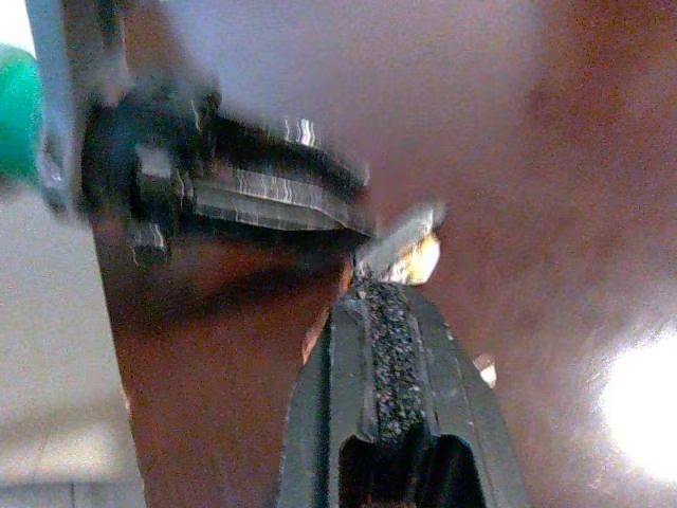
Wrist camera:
Camera distance of the point at column 154, row 487?
[1] 0.257 m
[2] 0.143 m
[2]
What distance is there between the point at column 628, row 457 and the point at column 639, row 318?
[1] 0.095 m
[2] 0.023 m
[3] 0.046 m
[4] 0.196 m
[3]
Depth reading at the point at column 71, row 44?
[1] 0.122 m
[2] 0.273 m
[3] 0.183 m
[1]
Which is at a greater distance from the camera, the point at column 421, row 379 or the point at column 556, row 369?
[1] the point at column 421, row 379
[2] the point at column 556, row 369
[2]
Camera-to-point at column 639, row 318 range?
[1] 0.239 m
[2] 0.141 m
[3] 0.405 m
[4] 0.084 m
[2]
